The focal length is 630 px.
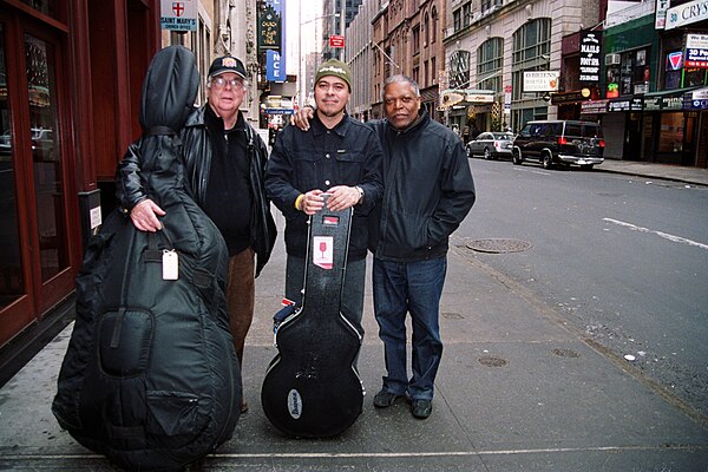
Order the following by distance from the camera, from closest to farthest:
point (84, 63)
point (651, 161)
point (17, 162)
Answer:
1. point (17, 162)
2. point (84, 63)
3. point (651, 161)

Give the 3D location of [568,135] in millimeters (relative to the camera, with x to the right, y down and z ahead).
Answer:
(8407, -3960, 24656)

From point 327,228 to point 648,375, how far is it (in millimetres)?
2836

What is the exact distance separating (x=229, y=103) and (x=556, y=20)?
36.3 m

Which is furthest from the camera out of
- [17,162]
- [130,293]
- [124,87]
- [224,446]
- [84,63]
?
[124,87]

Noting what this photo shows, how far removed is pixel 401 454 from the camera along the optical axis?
3.25m

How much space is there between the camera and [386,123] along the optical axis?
12.2 feet

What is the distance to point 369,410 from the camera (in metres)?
3.78

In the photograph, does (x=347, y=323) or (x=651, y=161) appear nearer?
(x=347, y=323)

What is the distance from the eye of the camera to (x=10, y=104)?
475 centimetres

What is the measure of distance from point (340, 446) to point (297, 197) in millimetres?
1331

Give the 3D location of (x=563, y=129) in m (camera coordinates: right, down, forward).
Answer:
(8.24, -4.20, 24.70)

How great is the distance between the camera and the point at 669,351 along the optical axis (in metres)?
5.05

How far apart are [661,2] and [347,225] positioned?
28354 millimetres

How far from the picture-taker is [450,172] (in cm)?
357

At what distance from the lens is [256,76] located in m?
43.6

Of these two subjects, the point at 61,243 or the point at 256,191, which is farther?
the point at 61,243

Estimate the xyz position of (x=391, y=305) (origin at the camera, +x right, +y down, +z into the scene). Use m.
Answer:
(0.22, 0.42, 3.79)

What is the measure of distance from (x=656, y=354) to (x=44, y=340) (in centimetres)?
477

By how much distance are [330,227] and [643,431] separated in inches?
82.9

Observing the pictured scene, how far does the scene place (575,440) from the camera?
11.1 feet

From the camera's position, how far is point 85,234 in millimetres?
5227
